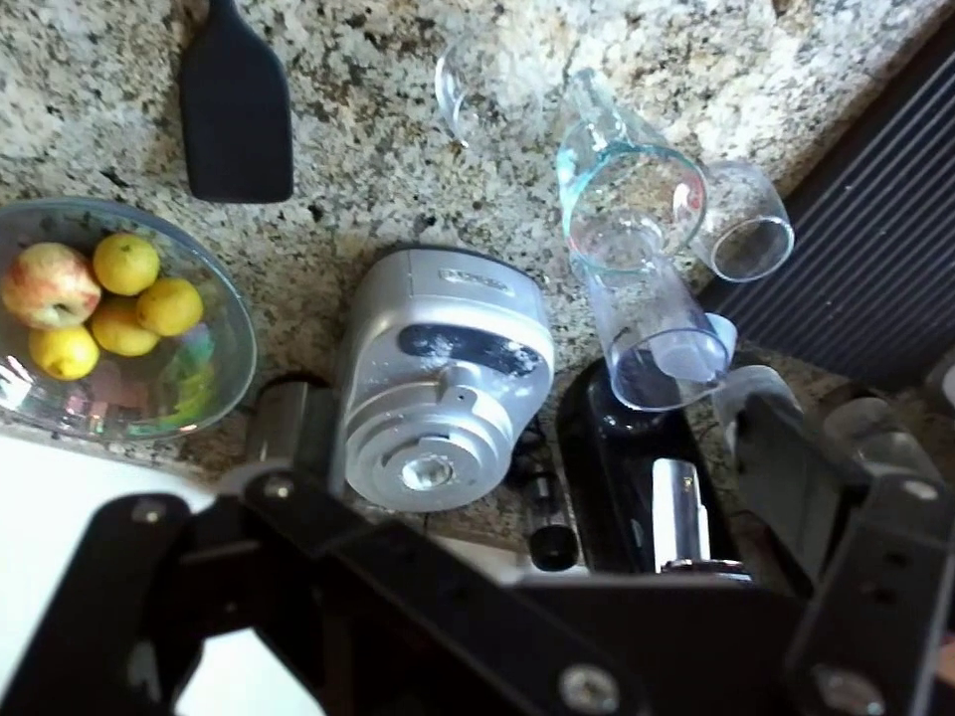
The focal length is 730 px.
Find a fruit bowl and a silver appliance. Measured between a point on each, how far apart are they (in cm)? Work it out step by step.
Fruit bowl: at (88, 419), depth ~ 72.8 cm
Silver appliance: at (446, 349), depth ~ 66.9 cm
Difference across the image ~ 36.1 cm
Depth difference = 72.8 - 66.9 = 5.9 cm
Straight-line distance = sqrt(difference across the image**2 + depth difference**2) = sqrt(36.1**2 + 5.9**2) = 36.6 cm
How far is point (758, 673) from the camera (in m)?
0.081
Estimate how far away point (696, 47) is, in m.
0.621
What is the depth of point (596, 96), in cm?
55.9
